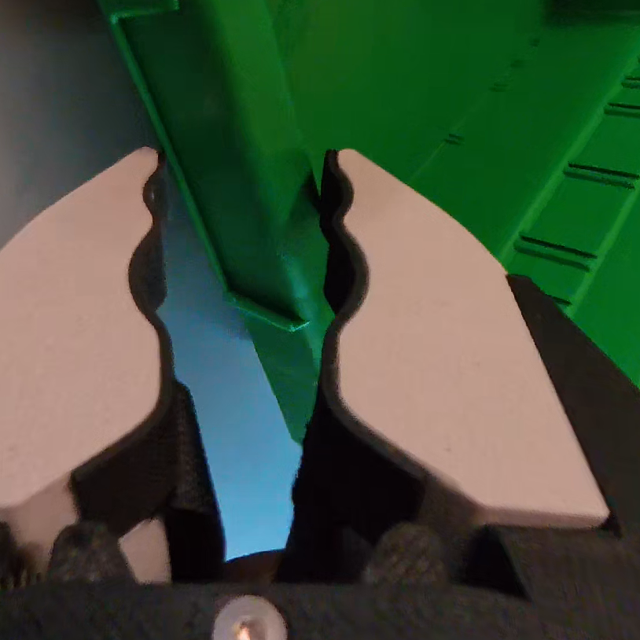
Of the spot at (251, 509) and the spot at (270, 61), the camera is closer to the spot at (270, 61).
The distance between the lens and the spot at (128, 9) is 10.0 cm.
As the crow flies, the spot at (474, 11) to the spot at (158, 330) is 23.2 cm.
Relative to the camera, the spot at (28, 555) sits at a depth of 6.7 cm.
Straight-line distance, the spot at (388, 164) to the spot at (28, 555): 19.4 cm.
